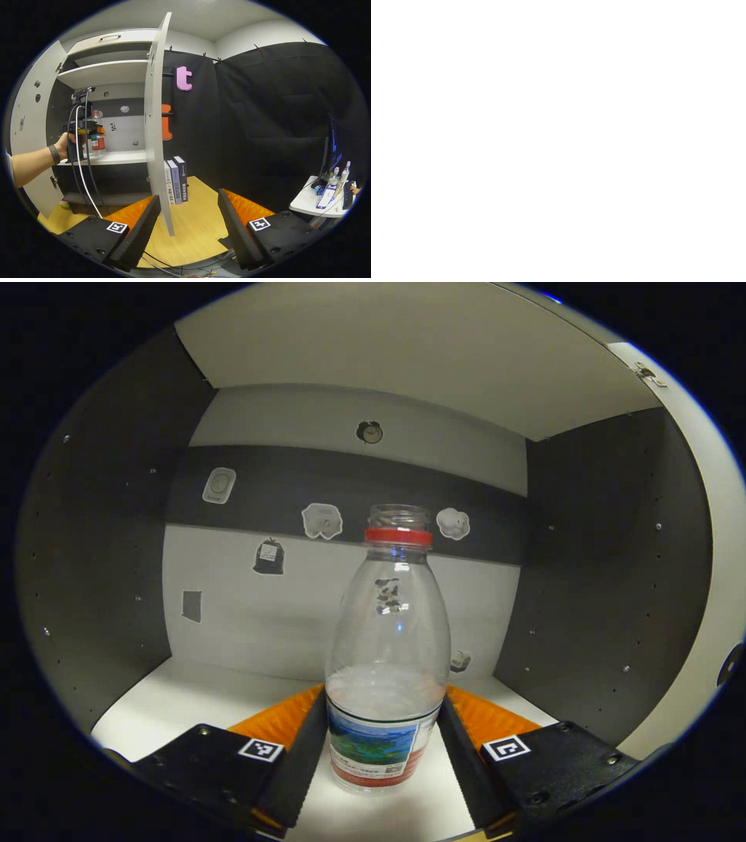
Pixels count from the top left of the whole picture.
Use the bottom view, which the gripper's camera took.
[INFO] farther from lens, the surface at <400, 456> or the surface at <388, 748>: the surface at <400, 456>
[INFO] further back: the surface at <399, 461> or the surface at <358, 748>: the surface at <399, 461>
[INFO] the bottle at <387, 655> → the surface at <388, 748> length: 6 centimeters
